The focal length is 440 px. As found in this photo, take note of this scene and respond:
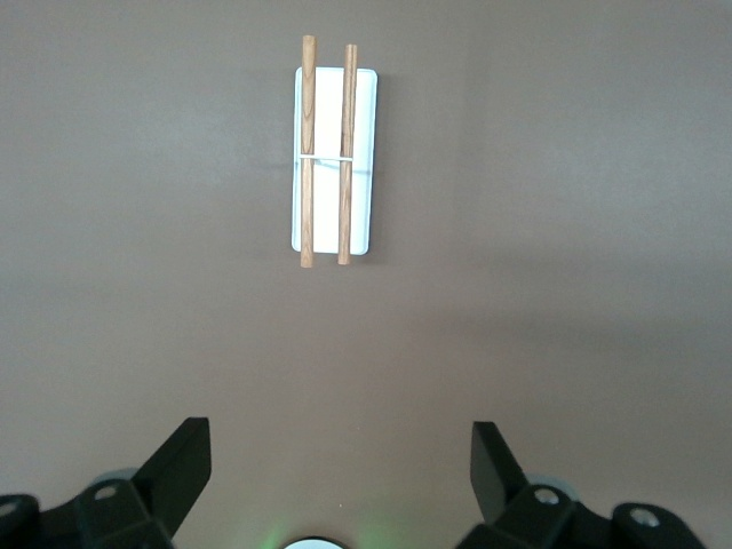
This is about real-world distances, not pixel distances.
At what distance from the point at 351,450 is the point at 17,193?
0.603 m

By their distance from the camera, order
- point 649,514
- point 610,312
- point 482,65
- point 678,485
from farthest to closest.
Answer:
1. point 678,485
2. point 610,312
3. point 482,65
4. point 649,514

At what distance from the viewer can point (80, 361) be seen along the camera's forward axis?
2.162 feet

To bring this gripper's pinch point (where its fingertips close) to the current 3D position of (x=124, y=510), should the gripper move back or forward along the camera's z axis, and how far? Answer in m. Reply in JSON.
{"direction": "back", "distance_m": 0.066}

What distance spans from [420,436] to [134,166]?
56.1 centimetres

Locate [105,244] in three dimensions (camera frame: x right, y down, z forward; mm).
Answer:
(-375, -50, 625)

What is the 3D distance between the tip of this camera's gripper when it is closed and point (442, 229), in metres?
0.474

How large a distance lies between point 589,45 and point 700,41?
0.446 feet

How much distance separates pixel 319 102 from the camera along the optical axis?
578 millimetres

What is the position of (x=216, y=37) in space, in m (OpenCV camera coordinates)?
(-0.198, -0.314, 0.571)

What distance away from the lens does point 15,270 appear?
63.5 centimetres

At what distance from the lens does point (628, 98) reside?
568mm

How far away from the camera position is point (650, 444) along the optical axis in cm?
65.1

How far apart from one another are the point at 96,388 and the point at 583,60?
82.6 cm

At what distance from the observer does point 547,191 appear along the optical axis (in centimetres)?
59.2

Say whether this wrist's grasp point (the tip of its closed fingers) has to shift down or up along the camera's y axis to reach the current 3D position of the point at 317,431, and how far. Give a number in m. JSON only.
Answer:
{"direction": "down", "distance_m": 0.168}

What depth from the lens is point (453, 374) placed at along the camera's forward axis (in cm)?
64.3

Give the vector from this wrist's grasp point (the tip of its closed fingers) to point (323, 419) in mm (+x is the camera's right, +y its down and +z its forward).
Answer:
(-59, 147, 499)

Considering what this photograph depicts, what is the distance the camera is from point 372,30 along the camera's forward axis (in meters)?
0.563

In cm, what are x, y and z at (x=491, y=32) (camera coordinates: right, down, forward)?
(15.4, -31.4, 55.9)

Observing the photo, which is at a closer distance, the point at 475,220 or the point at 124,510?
the point at 124,510

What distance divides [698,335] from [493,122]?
0.416m

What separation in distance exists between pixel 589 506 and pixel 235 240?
661 millimetres

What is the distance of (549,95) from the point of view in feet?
1.871

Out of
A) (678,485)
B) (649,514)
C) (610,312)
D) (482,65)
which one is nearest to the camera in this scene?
(649,514)

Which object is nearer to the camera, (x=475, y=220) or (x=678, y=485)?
(x=475, y=220)
